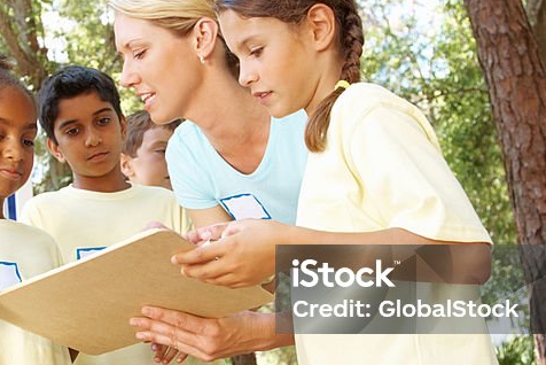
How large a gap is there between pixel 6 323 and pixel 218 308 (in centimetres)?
53

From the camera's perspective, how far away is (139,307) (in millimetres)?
1984

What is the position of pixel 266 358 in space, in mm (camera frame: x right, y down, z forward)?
(-105, 2657, 15902)

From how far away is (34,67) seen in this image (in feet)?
23.2

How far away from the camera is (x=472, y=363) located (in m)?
1.66

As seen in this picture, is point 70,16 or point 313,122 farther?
point 70,16

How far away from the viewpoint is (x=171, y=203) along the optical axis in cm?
296

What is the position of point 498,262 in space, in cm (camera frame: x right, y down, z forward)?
(192, 68, 926)

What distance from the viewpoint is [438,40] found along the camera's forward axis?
12.4 metres

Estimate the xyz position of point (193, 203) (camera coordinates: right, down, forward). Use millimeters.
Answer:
(-207, 55, 2704)

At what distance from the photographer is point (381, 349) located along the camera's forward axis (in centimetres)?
166

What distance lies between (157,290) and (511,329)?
7.06 metres

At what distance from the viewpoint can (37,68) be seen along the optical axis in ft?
23.2

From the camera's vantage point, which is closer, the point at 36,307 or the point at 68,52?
the point at 36,307

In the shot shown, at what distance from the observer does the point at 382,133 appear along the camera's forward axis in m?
1.64

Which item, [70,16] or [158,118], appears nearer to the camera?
[158,118]

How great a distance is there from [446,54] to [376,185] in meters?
10.3

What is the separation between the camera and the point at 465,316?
171 cm

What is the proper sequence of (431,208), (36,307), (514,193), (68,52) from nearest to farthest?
(431,208) → (36,307) → (514,193) → (68,52)

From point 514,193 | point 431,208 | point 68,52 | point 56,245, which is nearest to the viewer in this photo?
point 431,208

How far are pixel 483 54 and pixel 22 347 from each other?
411cm

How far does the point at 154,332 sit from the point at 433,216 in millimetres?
689

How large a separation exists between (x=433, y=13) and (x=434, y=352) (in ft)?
39.2
